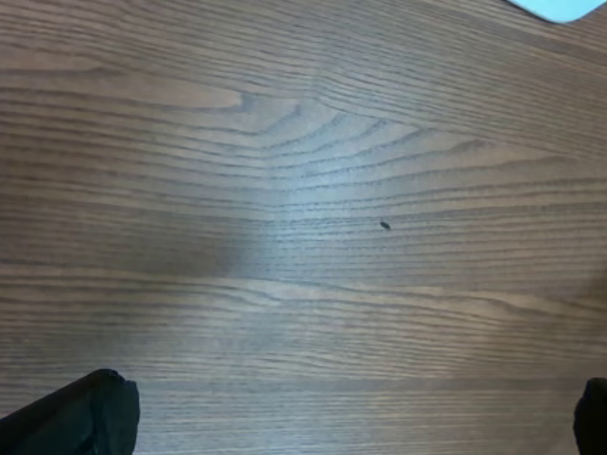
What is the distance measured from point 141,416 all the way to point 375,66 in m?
0.286

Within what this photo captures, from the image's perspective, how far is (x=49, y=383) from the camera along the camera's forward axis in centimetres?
30.0

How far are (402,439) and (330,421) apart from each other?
0.211 feet

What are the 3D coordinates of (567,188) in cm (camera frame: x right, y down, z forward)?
(22.5, -3.3, 37.5)

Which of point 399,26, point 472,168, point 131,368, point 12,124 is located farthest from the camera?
point 472,168

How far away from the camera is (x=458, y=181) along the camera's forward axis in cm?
35.2

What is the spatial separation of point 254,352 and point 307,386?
48mm

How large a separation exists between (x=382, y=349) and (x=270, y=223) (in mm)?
129

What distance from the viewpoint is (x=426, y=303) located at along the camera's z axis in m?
0.354

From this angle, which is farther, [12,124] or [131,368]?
[131,368]

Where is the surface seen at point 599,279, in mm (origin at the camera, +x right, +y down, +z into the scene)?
(265, 46, 391)

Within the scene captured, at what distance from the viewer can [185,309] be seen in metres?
0.315

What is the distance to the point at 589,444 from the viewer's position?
0.279ft

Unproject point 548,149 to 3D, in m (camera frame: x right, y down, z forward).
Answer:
(0.204, -0.065, 0.368)

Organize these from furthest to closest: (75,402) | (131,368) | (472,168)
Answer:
1. (472,168)
2. (131,368)
3. (75,402)

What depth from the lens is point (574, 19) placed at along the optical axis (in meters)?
0.364

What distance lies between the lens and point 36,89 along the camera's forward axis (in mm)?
286

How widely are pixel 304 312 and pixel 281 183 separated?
0.303ft

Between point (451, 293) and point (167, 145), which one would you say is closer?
point (167, 145)

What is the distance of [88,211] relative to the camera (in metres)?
0.297

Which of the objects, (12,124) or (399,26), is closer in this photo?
(12,124)

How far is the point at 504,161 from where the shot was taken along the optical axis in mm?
359

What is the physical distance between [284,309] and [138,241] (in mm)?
105
